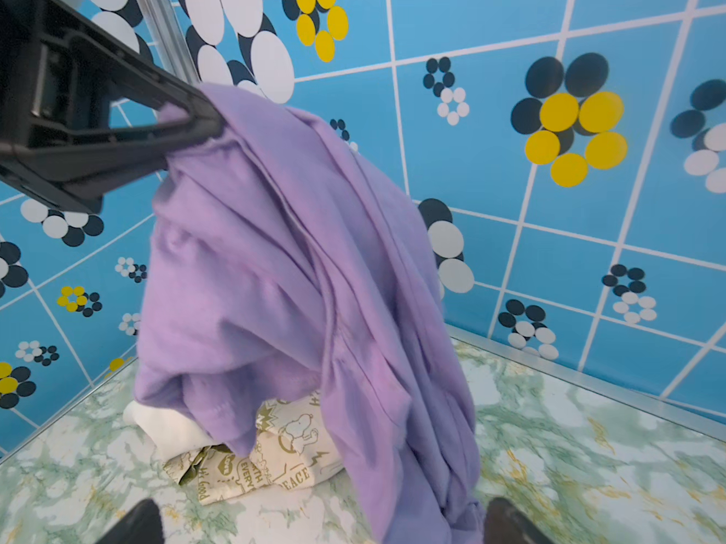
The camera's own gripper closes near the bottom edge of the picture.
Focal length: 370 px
What about the lavender-purple fabric garment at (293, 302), within 20 centimeters of the jaw tips?

yes

